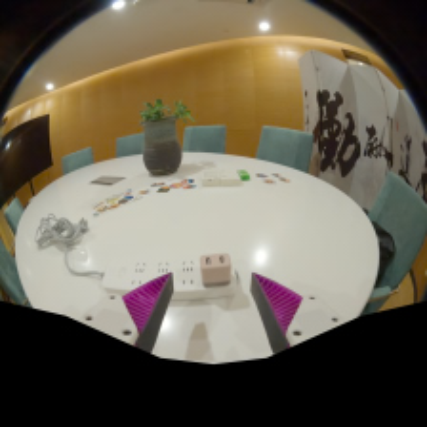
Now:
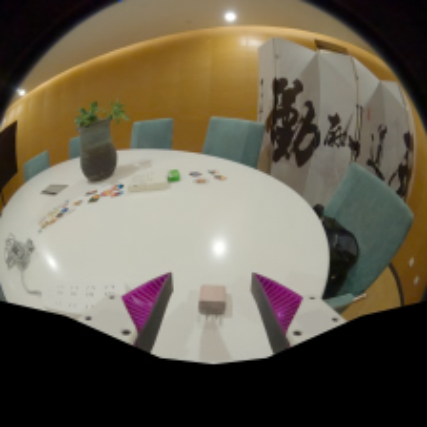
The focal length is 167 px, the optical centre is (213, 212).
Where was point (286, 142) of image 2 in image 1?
[332, 152]
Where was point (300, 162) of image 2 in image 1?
[344, 173]
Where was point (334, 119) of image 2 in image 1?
[371, 130]
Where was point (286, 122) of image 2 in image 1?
[332, 134]
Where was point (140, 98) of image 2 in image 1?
[186, 104]
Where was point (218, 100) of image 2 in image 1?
[263, 109]
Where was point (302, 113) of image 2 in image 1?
[344, 124]
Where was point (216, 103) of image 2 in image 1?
[262, 113]
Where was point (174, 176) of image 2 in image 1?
[244, 175]
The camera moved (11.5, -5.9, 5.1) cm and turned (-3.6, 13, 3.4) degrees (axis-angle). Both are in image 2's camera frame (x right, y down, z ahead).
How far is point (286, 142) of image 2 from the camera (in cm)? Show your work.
In image 1: (332, 152)
Lens distortion: too large to triangulate
Estimated depth ≈ 118.3 cm
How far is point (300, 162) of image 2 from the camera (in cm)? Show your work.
In image 1: (344, 173)
Lens distortion: too large to triangulate
Estimated depth ≈ 130.2 cm
